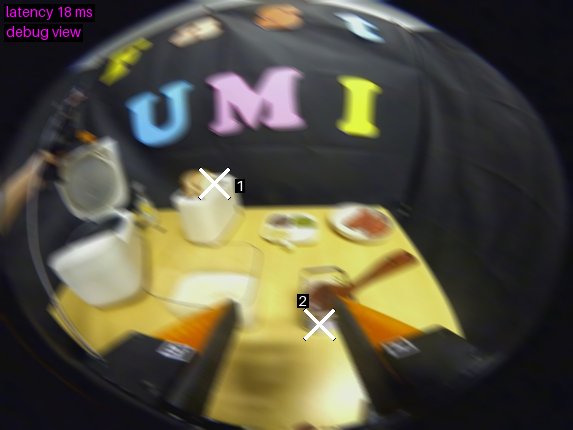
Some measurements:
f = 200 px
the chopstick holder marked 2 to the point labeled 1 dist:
50.0 cm.
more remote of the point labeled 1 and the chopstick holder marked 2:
The point labeled 1.
